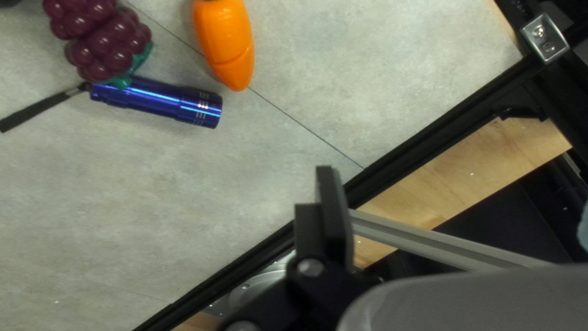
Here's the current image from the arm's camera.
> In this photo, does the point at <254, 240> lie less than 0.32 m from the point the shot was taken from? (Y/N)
N.
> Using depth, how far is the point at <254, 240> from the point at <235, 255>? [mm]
33
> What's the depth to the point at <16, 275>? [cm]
47.0
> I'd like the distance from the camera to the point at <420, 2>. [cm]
30.8
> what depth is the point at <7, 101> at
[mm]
322
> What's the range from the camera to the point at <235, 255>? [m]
0.497
